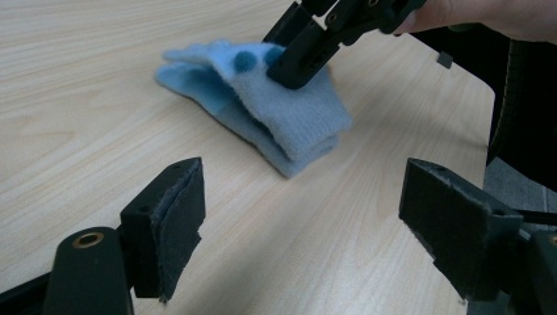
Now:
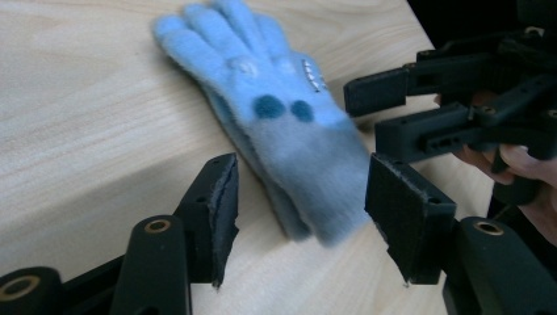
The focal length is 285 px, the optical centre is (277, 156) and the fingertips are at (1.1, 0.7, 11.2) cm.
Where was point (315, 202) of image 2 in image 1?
[283, 130]
